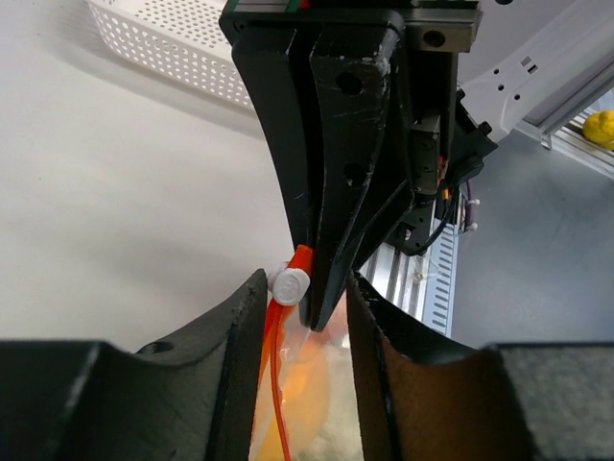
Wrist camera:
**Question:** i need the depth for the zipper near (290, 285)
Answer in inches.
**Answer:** 6.0 in

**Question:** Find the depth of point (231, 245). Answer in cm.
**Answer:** 40.9 cm

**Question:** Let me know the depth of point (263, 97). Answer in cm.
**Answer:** 12.5 cm

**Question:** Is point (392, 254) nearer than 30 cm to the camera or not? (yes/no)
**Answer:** no

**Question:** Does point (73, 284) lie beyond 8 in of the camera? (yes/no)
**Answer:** yes

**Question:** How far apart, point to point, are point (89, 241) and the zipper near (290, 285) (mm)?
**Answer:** 295 mm

